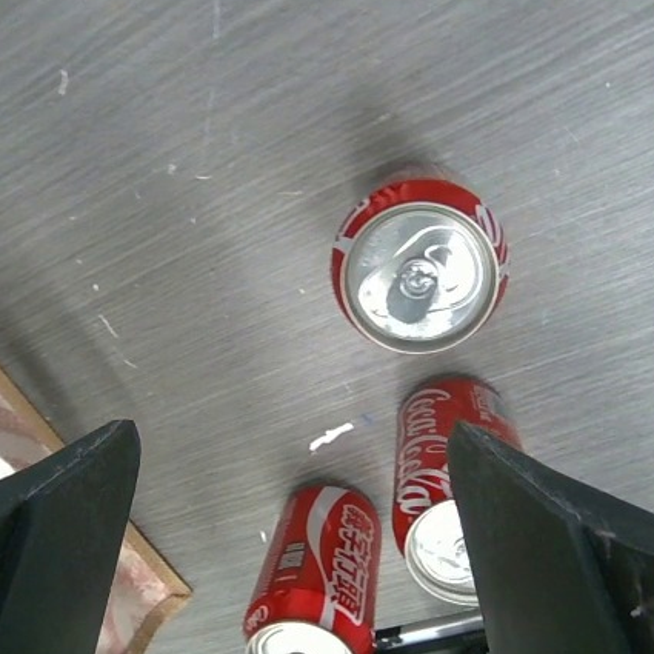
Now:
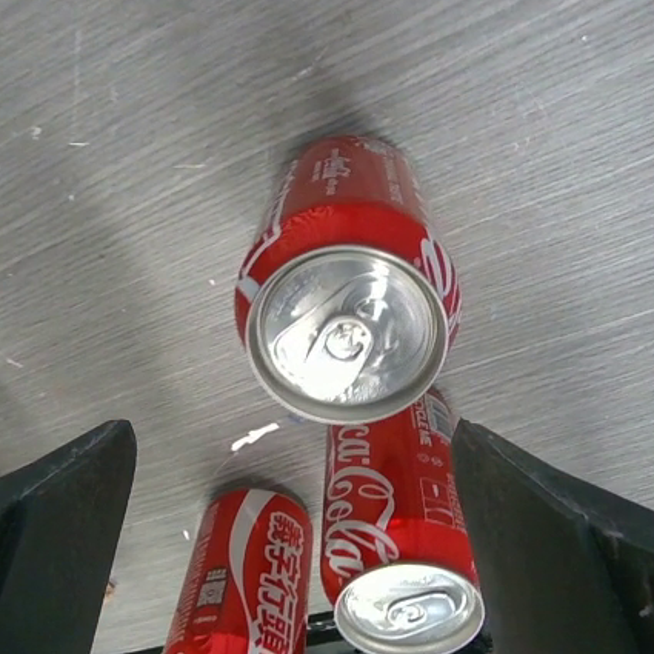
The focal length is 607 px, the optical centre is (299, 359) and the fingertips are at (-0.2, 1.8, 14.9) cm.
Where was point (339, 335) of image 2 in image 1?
[413, 276]
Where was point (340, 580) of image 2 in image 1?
[410, 518]
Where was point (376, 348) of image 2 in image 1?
[442, 287]
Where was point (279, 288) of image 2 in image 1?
[367, 240]
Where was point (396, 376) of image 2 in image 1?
[458, 314]
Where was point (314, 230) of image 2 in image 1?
[395, 197]
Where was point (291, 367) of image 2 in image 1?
[375, 305]
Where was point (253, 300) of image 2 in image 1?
[346, 251]
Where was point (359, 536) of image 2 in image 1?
[427, 479]
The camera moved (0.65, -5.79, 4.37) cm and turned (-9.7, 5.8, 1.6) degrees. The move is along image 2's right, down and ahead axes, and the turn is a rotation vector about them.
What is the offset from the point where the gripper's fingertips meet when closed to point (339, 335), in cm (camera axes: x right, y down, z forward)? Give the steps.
Match in image 1: (413, 276)
Lens distortion: small
Without the rotation = (413, 276) rotated by (9.7, -5.8, -1.6) degrees = (350, 167)
Shift in y = 167 - 335 = -168 px
Pixels from centre = 167 - 359 = -192 px
Depth = (focal length * move down - pixels from centre * move ahead) / shift = (607 * (-5.79) - (-192) * 4.37) / (-168) = (-3514.53 - (-839.04)) / (-168) = -2675.49 / (-168) = 15.9 cm
Right of the camera = (x - centre x) * depth / focal length = (339 - 299) * 15.9 / 607 = 1.0 cm
Down from the camera = (y - centre y) * depth / focal length = (335 - 359) * 15.9 / 607 = -0.6 cm
Offset = (right, down, depth) - fingertips = (1.0, -0.6, 15.9) - (-0.2, 1.8, 14.9) = (1.2, -2.4, 1.0) cm
Between the fingers? no
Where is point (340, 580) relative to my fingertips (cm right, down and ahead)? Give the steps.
Match in image 1: (410, 518)
Lens distortion: small
Without the rotation = (410, 518) rotated by (9.7, -5.8, -1.6) degrees = (348, 408)
Shift in y = 408 - 580 = -172 px
Pixels from centre = 408 - 359 = 49 px
Depth = (focal length * move down - pixels from centre * move ahead) / shift = (607 * (-5.79) - 49 * 4.37) / (-172) = (-3514.53 - 214.13) / (-172) = -3728.66 / (-172) = 21.7 cm
Right of the camera = (x - centre x) * depth / focal length = (340 - 299) * 21.7 / 607 = 1.5 cm
Down from the camera = (y - centre y) * depth / focal length = (580 - 359) * 21.7 / 607 = 7.9 cm
Offset = (right, down, depth) - fingertips = (1.5, 7.9, 21.7) - (-0.2, 1.8, 14.9) = (1.7, 6.1, 6.8) cm
Between the fingers? no
